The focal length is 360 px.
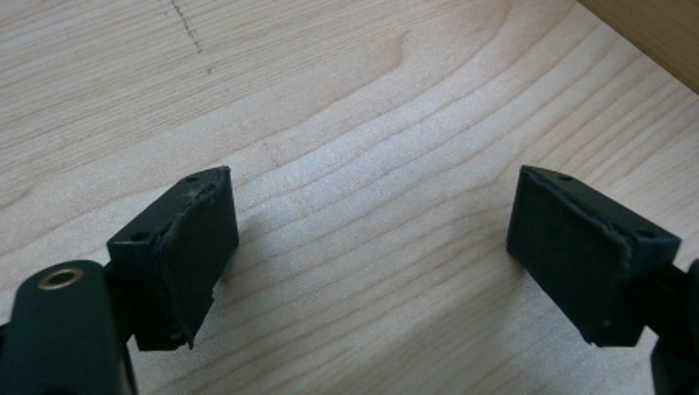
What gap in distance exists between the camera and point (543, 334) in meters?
0.091

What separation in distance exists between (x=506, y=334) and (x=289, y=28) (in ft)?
0.412

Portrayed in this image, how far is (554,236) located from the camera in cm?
7.5

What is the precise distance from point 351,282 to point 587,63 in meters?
0.118

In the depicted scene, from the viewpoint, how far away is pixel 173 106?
0.119 meters

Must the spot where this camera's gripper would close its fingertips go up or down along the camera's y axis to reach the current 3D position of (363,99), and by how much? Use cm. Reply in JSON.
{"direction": "up", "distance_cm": 3.5}

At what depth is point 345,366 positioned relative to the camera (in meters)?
0.087

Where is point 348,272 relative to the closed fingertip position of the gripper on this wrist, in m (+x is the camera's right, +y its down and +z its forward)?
(-0.010, 0.018, -0.015)

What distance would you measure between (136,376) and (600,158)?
0.146 metres

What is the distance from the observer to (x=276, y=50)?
0.131 metres

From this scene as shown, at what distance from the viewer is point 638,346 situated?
90 mm

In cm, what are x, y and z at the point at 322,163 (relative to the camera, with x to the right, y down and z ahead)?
(-0.9, -1.1, 11.1)

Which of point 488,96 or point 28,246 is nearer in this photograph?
point 28,246

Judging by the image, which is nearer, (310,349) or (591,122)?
(310,349)

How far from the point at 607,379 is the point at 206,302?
9.7 cm

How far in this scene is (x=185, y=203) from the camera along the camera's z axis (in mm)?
72

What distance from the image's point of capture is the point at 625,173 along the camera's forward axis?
111 millimetres

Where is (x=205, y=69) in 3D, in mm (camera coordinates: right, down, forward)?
(-51, -45, 126)

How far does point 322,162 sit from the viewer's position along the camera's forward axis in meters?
0.111

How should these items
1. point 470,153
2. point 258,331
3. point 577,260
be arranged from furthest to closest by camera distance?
point 470,153 > point 258,331 > point 577,260

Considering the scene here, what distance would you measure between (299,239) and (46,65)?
0.113 meters

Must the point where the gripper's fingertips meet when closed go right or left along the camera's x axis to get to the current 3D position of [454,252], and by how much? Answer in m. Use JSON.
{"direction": "right", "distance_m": 0.019}

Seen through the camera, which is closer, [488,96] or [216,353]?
[216,353]

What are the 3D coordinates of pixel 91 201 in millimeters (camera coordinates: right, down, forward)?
(-76, 1, 104)

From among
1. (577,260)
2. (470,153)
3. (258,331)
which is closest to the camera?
(577,260)

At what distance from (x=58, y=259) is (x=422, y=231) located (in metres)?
0.101

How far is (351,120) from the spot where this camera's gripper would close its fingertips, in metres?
0.029
